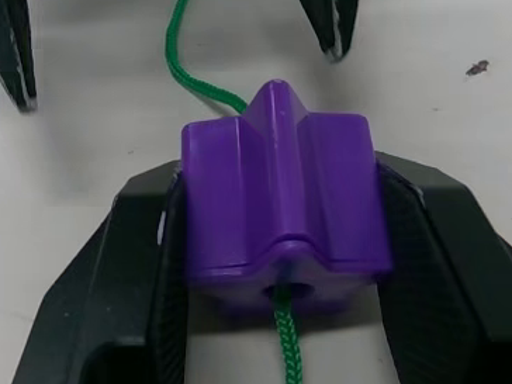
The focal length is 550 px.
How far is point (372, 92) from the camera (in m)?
0.12
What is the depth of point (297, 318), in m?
0.09
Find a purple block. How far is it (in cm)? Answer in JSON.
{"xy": [284, 208], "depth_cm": 7.3}
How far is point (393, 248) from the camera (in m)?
0.08
